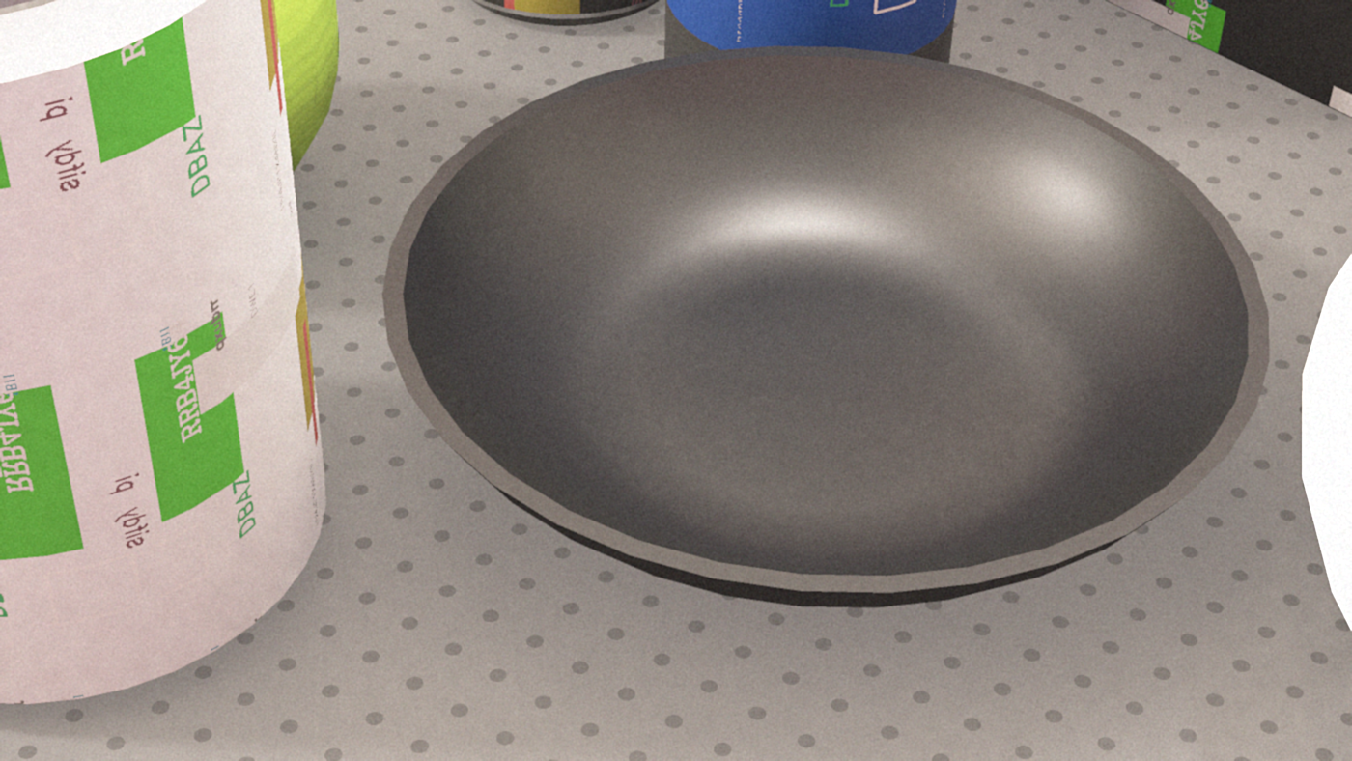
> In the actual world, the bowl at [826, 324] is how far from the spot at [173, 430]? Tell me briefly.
0.122 m or so.
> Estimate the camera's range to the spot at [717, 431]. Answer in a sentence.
That's 0.349 m.
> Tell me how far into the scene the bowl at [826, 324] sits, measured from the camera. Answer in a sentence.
It's about 0.370 m away.
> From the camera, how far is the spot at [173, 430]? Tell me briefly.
Close to 0.284 m.
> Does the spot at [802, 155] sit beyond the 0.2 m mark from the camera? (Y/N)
Y
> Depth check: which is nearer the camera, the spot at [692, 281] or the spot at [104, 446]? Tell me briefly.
The spot at [104, 446].
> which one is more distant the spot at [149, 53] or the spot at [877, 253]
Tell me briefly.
The spot at [877, 253].
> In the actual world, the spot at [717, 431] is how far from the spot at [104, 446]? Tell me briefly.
Straight line: 0.103 m.
